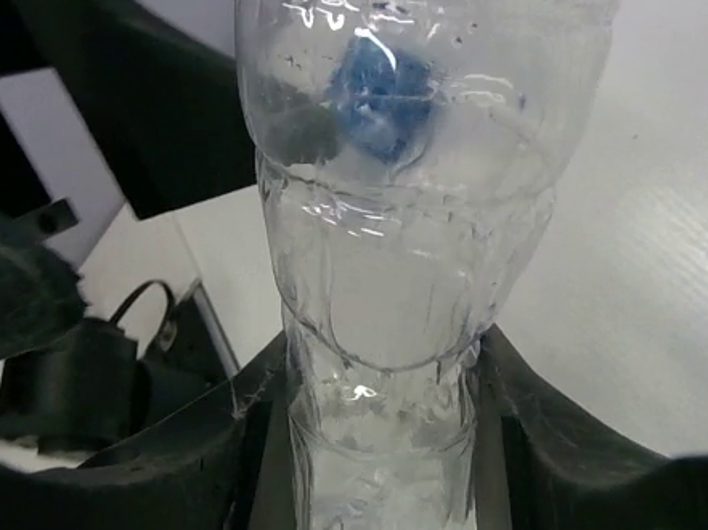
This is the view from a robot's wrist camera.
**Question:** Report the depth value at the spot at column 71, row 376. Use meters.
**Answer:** 0.409

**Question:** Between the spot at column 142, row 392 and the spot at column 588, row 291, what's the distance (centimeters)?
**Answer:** 30.2

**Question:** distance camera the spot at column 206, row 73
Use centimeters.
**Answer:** 17.0

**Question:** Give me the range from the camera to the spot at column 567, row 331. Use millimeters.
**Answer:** 325

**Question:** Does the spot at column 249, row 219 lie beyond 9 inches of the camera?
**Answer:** Yep.

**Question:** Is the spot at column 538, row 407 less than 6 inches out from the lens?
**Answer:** Yep.

